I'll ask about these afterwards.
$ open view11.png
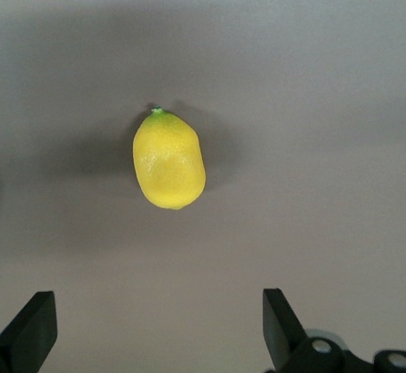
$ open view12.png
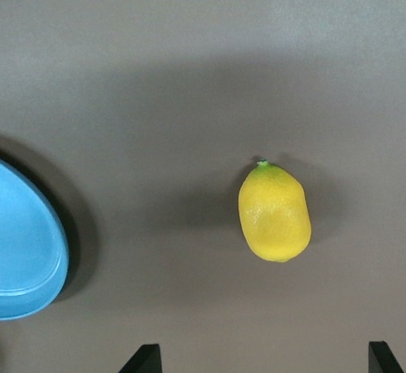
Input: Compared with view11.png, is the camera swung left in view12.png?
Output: Yes.
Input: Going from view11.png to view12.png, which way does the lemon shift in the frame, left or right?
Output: Right.
